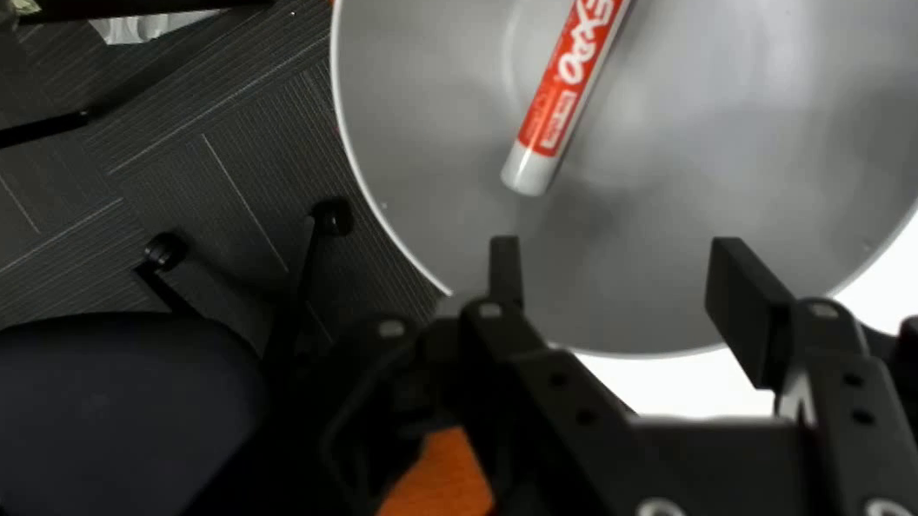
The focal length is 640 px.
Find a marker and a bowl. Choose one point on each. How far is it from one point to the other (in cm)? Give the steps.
Marker: pixel (559, 97), depth ≈ 22.1 cm
Bowl: pixel (768, 122), depth ≈ 21.5 cm
Gap in the image plane ≈ 7.0 cm
Depth gap = 22.1 − 21.5 = 0.6 cm
Straight-line distance = √(gap in the image plane² + depth gap²) = √(7.0² + 0.6²) = 7.0 cm
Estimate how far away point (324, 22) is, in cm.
103.1
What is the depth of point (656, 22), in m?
0.220
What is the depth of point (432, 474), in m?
1.058
